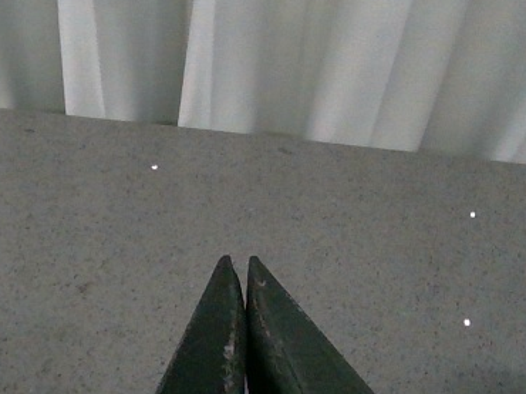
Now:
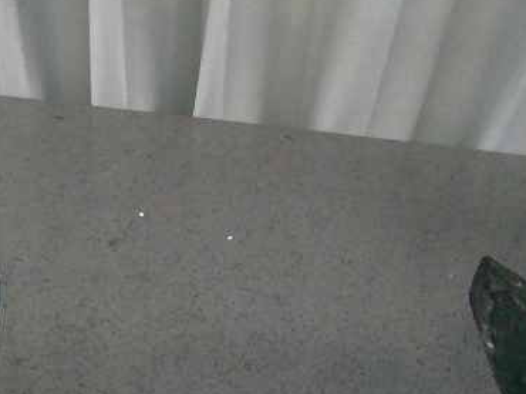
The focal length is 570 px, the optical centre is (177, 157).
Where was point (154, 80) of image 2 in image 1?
[134, 87]
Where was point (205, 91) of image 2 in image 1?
[190, 99]
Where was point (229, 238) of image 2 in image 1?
hidden
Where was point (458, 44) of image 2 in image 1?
[473, 46]
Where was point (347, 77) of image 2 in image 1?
[348, 83]
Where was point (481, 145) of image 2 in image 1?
[495, 155]
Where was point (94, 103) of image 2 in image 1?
[69, 112]
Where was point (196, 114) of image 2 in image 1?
[181, 124]
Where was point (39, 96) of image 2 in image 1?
[8, 104]
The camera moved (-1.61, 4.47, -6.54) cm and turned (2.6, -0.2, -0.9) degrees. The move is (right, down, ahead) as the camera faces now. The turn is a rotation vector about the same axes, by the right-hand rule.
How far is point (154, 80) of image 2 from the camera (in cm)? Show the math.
Same point in image 1: (134, 87)
Lens distortion: small
With the camera's turn undone = (134, 87) rotated by (-2.6, 0.2, 0.9) degrees = (137, 112)
Disparity in y = 112 − 80 = 32 px
Pixels from centre = 112 − 157 = -45 px
Depth = (focal length × move down − pixels from centre × move ahead) / disparity = (570 × 4.47 − (-45) × (-6.54)) / 32 = (2547.9 − 294.3) / 32 = 2253.6 / 32 = 70.4 cm
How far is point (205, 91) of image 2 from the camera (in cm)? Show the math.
Same point in image 1: (190, 99)
Lens distortion: small
With the camera's turn undone = (190, 99) rotated by (-2.6, 0.2, 0.9) degrees = (193, 125)
Disparity in y = 125 − 91 = 34 px
Pixels from centre = 125 − 157 = -32 px
Depth = (focal length × move down − pixels from centre × move ahead) / disparity = (570 × 4.47 − (-32) × (-6.54)) / 34 = (2547.9 − 209.28) / 34 = 2338.62 / 34 = 68.8 cm
